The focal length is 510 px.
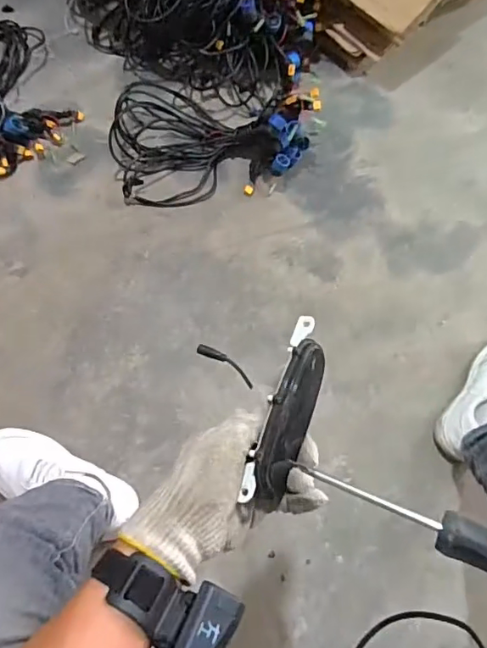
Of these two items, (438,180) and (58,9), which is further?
(58,9)

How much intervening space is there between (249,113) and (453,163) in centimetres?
45.7

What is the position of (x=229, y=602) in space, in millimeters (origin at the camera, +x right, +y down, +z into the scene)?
(-10, 190, 353)

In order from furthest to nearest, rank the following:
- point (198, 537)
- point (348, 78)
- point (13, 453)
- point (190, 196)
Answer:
point (348, 78) > point (190, 196) > point (13, 453) > point (198, 537)

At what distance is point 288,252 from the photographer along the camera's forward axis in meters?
1.006

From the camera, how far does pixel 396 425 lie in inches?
34.99

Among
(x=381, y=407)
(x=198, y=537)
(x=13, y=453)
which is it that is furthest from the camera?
(x=381, y=407)

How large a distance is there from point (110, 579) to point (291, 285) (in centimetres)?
70.7

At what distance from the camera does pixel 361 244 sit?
1.028 meters

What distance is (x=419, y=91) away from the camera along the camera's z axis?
3.798ft

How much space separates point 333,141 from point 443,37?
544 mm

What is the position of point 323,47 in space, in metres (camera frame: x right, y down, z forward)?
(0.186, -0.645, 1.166)

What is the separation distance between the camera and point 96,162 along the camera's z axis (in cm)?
104.7

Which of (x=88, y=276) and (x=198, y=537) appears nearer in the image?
(x=198, y=537)

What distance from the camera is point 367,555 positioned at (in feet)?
2.714

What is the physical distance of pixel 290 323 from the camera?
3.073ft

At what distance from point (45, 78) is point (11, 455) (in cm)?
83.9

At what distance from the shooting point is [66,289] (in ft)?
3.101

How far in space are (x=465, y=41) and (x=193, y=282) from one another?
873mm

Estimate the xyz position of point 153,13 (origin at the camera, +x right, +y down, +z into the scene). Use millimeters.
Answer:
(-194, -674, 1080)

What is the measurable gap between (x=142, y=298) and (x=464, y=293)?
0.623 m

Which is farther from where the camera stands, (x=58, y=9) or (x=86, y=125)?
(x=58, y=9)

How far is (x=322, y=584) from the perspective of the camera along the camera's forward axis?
2.637 feet
